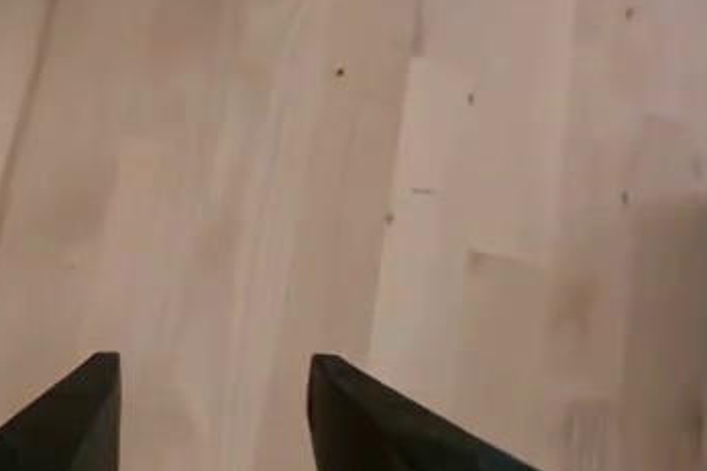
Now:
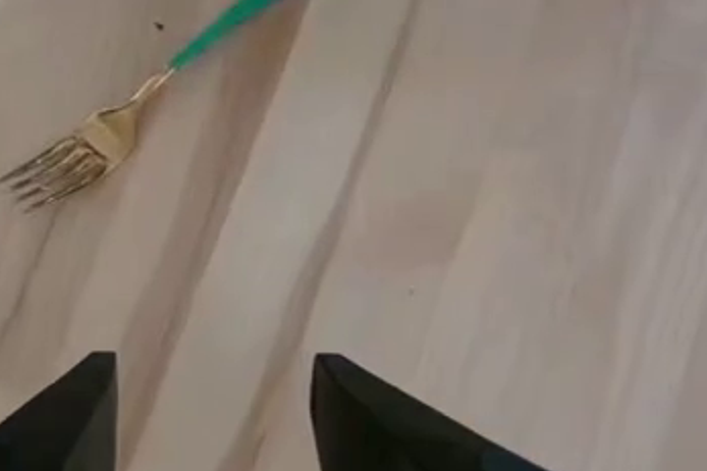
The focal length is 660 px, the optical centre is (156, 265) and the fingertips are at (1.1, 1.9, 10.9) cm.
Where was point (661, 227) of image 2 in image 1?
[254, 196]
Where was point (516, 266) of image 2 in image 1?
[151, 238]
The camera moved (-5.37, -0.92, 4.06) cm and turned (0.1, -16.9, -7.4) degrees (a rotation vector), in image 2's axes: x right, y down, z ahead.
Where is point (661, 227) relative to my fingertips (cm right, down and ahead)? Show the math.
Match in image 1: (254, 196)
Lens distortion: small
Without the rotation = (254, 196) rotated by (-0.1, 16.9, 7.4) degrees = (477, 218)
Shift in x = 477 − 661 = -184 px
Pixels from centre = 477 − 156 = 321 px
Depth = (focal length × move right − pixels from centre × move ahead) ÷ shift = (660 × (-5.37) − 321 × 4.06) ÷ (-184) = (-3544.2 − 1303.26) ÷ (-184) = -4847.46 ÷ (-184) = 26.3 cm
Right of the camera ≈ 20.4 cm
Down from the camera ≈ -1.5 cm
From the fingertips = (right, down, depth) − fingertips = (20.4, -1.5, 26.3) − (1.1, 1.9, 10.9) = (19.3, -3.4, 15.4) cm
Between the fingers? no
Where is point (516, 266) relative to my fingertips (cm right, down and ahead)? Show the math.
Match in image 1: (151, 238)
Lens distortion: small
Without the rotation = (151, 238) rotated by (-0.1, 16.9, 7.4) degrees = (354, 251)
Shift in x = 354 − 516 = -162 px
Pixels from centre = 354 − 156 = 198 px
Depth = (focal length × move right − pixels from centre × move ahead) ÷ shift = (660 × (-5.37) − 198 × 4.06) ÷ (-162) = (-3544.2 − 803.88) ÷ (-162) = -4348.08 ÷ (-162) = 26.8 cm
Right of the camera = (x − centre x) × depth ÷ focal length = (516 − 156) × 26.8 ÷ 660 = 14.6 cm
Down from the camera = (y − centre y) × depth ÷ focal length = (266 − 265) × 26.8 ÷ 660 = 0.0 cm
From the fingertips = (right, down, depth) − fingertips = (14.6, 0.0, 26.8) − (1.1, 1.9, 10.9) = (13.5, -1.9, 15.9) cm
Between the fingers? no
